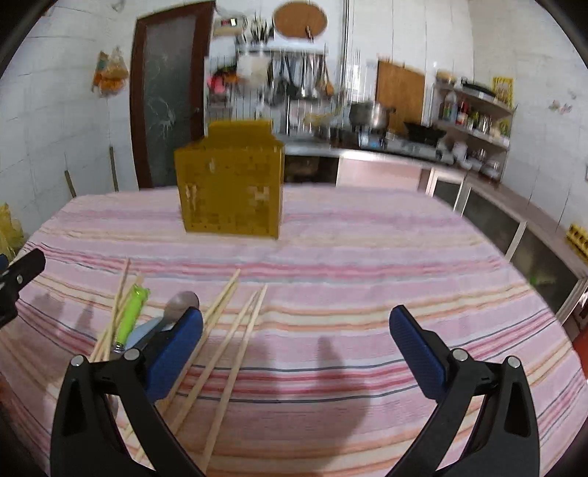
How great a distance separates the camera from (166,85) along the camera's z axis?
44.86 inches

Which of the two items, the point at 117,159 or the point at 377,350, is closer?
the point at 377,350

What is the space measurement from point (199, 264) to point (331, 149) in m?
0.933

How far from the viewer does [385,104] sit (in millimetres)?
1353

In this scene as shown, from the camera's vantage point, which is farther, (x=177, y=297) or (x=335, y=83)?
(x=335, y=83)

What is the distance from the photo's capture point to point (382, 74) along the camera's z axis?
4.029 ft

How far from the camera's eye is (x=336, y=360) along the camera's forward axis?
170 mm

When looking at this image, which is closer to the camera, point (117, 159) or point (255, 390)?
point (255, 390)

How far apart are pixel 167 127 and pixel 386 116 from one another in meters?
1.483

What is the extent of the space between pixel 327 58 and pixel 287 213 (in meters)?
1.434

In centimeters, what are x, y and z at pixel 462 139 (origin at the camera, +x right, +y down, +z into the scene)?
(148.3, -89.6, 145.5)

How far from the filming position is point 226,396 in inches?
5.35

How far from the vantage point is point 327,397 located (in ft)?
0.464

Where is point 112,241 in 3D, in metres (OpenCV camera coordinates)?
(-0.300, 0.002, 0.284)

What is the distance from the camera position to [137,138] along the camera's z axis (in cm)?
130.6

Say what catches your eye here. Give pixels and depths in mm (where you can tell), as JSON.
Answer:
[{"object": "metal spoon", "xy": [182, 303]}, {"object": "table", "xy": [368, 257], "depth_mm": 293}]

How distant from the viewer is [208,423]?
114 mm

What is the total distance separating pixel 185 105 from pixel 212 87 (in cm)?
24.6
